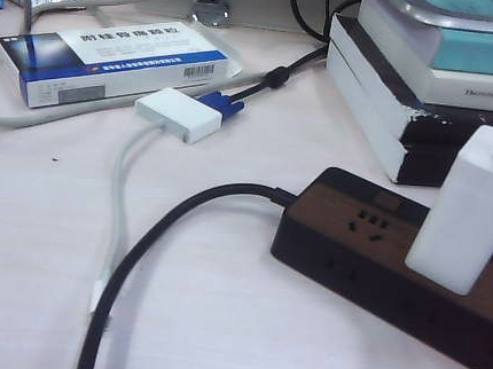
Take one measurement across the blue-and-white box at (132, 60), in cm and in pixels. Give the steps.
Physical size ≈ 18.5 cm
Edges: (17, 72), (219, 51)
Apparent size = sqrt((219 - 17)^2 + (72 - 51)^2) = 203 px
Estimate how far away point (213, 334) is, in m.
0.258
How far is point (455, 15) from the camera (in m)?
0.376
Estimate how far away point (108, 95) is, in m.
0.439
